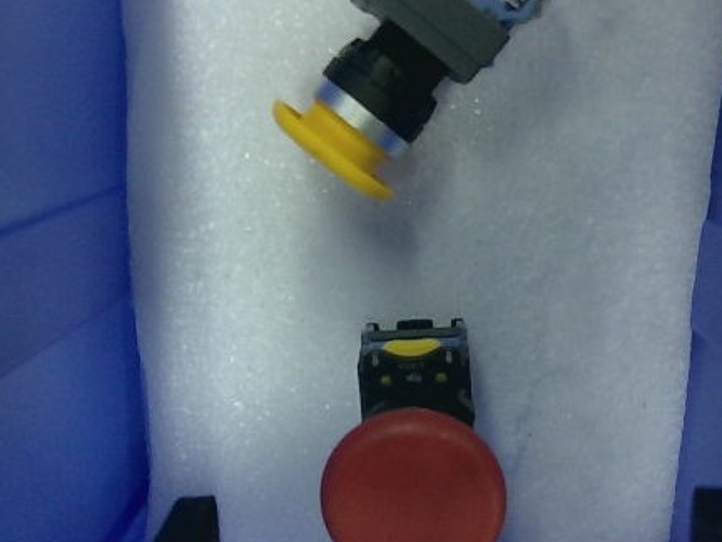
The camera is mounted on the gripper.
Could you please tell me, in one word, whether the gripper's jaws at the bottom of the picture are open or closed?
Open
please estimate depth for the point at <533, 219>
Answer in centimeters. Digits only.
22.0
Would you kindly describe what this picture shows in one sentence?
Two push-button switches, one with a yellow cap and one with a red cap, lie on a white padded surface between blue sides.
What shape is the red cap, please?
The red cap is round, like a disc.
